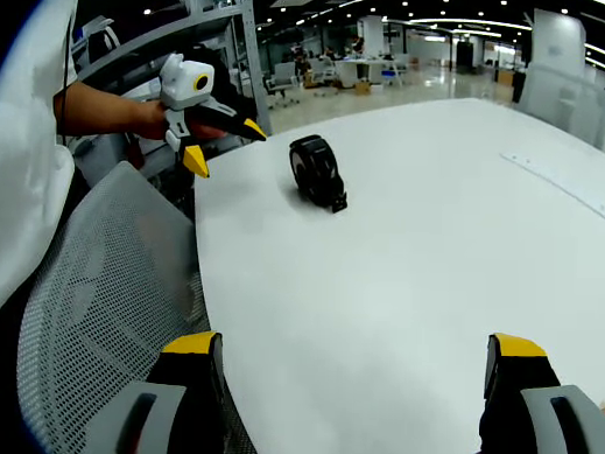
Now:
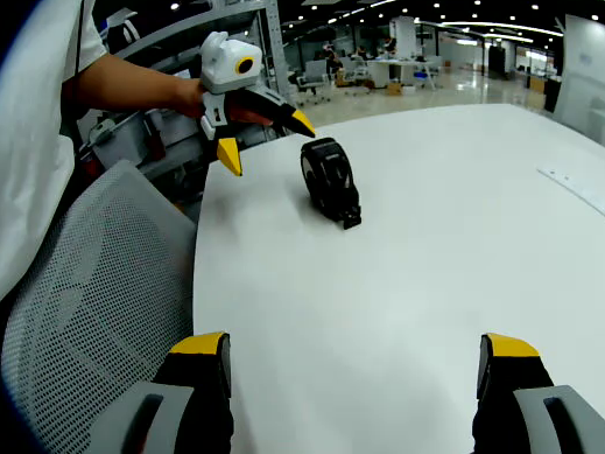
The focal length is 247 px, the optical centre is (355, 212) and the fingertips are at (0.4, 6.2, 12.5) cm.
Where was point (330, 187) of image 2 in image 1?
[319, 177]
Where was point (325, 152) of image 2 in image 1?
[314, 147]
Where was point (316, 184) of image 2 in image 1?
[306, 175]
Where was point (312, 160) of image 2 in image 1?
[303, 154]
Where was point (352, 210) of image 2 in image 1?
[339, 196]
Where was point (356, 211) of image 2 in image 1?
[342, 197]
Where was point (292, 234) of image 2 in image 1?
[282, 222]
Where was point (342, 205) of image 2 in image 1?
[330, 192]
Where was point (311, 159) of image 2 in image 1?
[302, 153]
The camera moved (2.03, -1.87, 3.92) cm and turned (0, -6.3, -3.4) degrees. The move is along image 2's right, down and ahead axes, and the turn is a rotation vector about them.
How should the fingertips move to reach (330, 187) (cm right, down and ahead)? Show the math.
In image 1: (319, 177)
Lens distortion: small
With the camera's turn undone = (319, 177) rotated by (0, 6.3, 3.4) degrees = (349, 176)
Parallax in x = 349 - 330 = 19 px
Pixels from centre = 349 - 355 = -6 px
Depth = (focal length × move right - pixels from centre × move ahead) / parallax = (247 × 2.03 - (-6) × 3.92) / 19 = (501.41 - (-23.52)) / 19 = 524.93 / 19 = 27.6 cm
Right of the camera = (x - centre x) × depth / focal length = (330 - 355) × 27.6 / 247 = -2.8 cm
Down from the camera = (y - centre y) × depth / focal length = (187 - 212) × 27.6 / 247 = -2.8 cm
From the fingertips = (right, down, depth) - fingertips = (-2.8, -2.8, 27.6) - (0.4, 6.2, 12.5) = (-3.2, -9.0, 15.1) cm
Would closing now pinch that exact spot? no
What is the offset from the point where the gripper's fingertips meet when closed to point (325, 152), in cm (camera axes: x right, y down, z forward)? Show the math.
In image 1: (314, 147)
Lens distortion: small
With the camera's turn undone = (314, 147) rotated by (0, 6.3, 3.4) degrees = (345, 146)
Parallax in x = 345 - 325 = 20 px
Pixels from centre = 345 - 355 = -10 px
Depth = (focal length × move right - pixels from centre × move ahead) / parallax = (247 × 2.03 - (-10) × 3.92) / 20 = (501.41 - (-39.2)) / 20 = 540.61 / 20 = 27.0 cm
Right of the camera ≈ -3.4 cm
Down from the camera ≈ -6.8 cm
From the fingertips = (right, down, depth) - fingertips = (-3.4, -6.8, 27.0) - (0.4, 6.2, 12.5) = (-3.8, -13.0, 14.5) cm
Would closing now pinch that exact spot? no
